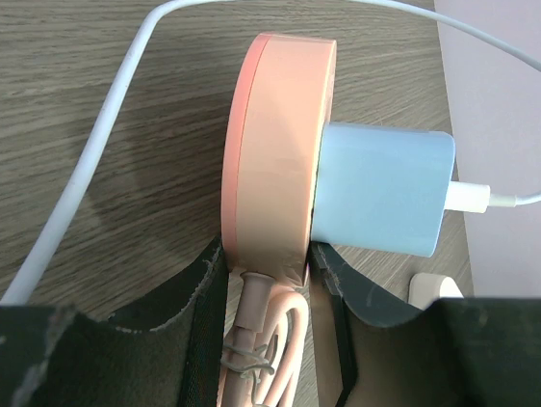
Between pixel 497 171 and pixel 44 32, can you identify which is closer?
pixel 44 32

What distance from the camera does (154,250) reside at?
158 mm

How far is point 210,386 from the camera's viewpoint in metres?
0.101

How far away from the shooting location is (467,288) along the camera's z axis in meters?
0.464

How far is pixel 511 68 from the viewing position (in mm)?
421

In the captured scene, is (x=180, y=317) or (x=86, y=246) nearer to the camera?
(x=180, y=317)

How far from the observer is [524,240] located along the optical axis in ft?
1.553

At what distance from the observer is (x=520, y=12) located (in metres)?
0.399

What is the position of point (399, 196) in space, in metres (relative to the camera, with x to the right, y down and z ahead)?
(0.040, -0.002, 0.117)

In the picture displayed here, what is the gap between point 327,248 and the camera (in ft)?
0.410

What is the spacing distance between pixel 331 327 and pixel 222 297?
47 millimetres

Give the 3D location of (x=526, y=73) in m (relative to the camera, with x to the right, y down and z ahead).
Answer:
(0.290, -0.147, 0.413)

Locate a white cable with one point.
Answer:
[96,154]

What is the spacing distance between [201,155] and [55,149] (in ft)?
0.203

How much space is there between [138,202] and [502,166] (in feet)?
1.520

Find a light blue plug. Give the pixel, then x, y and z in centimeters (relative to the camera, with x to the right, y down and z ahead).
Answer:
(385, 193), at (3.6, -0.3, 11.7)

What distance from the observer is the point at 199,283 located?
0.094 meters

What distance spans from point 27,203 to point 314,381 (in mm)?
189

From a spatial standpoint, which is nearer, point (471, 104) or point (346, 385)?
point (346, 385)

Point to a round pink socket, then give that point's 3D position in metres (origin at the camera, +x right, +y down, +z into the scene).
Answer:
[279, 154], at (0.003, -0.014, 0.110)
